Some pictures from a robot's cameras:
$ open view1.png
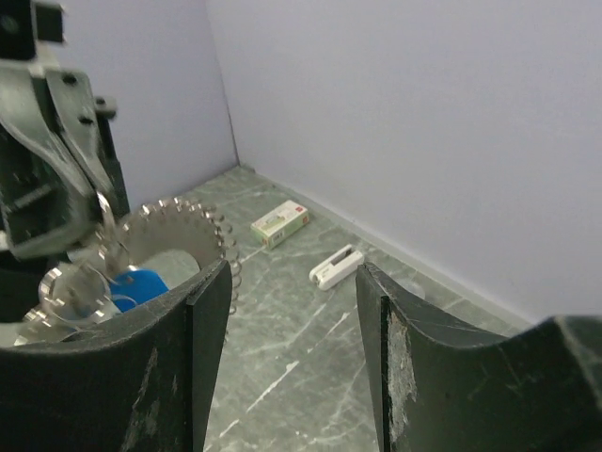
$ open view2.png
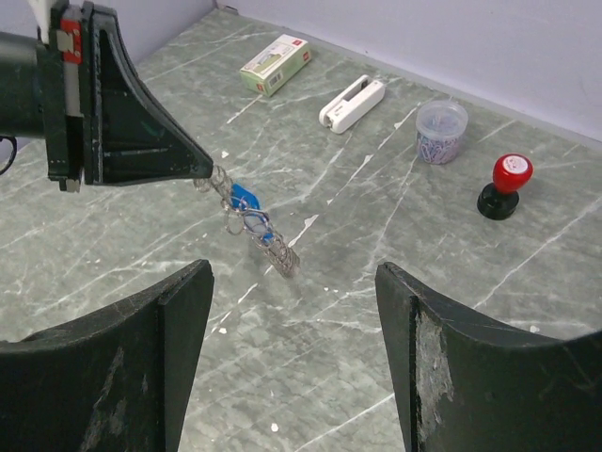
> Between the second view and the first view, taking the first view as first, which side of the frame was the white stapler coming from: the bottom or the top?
the bottom
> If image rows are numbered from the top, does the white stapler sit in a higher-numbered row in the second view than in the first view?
no
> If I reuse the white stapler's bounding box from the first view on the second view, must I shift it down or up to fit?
up
